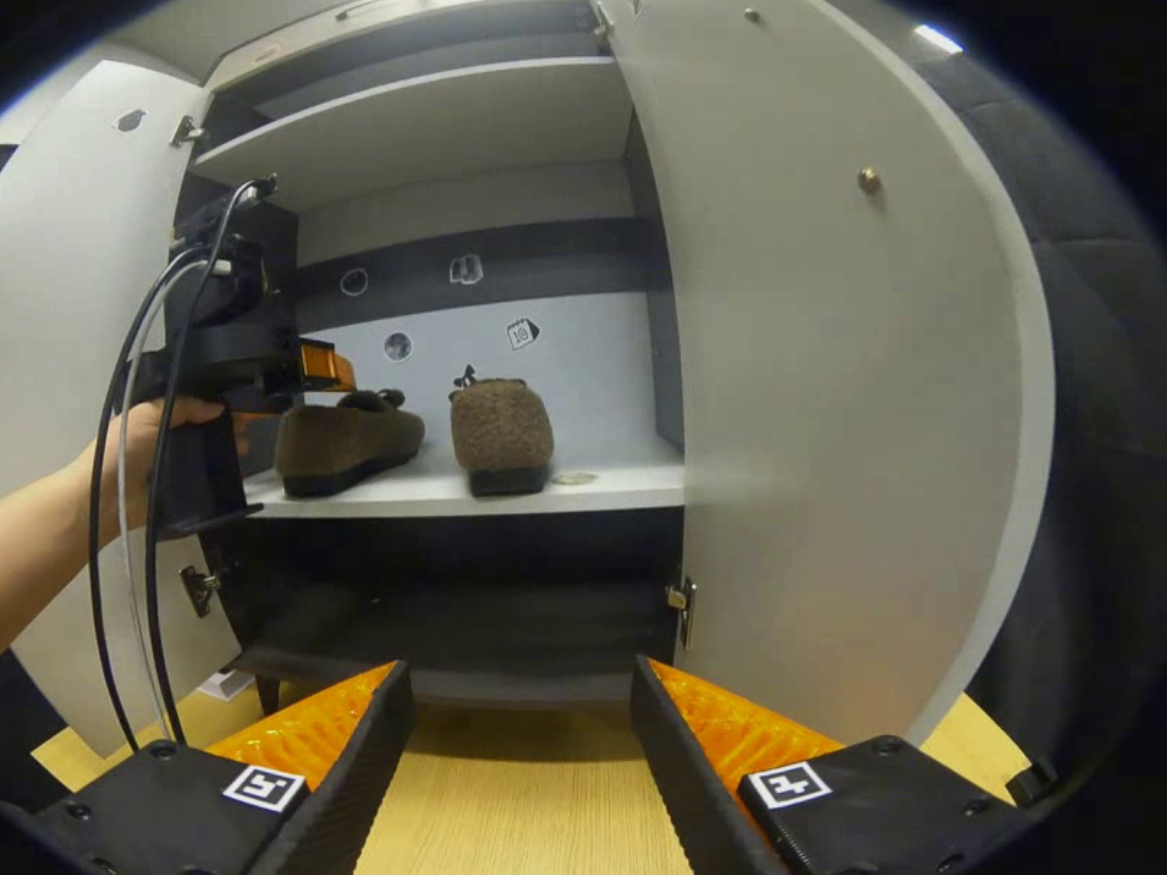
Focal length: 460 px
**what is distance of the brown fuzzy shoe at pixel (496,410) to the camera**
It's 31.8 cm away.

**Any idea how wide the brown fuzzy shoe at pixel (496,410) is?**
It measures about 7.2 cm.

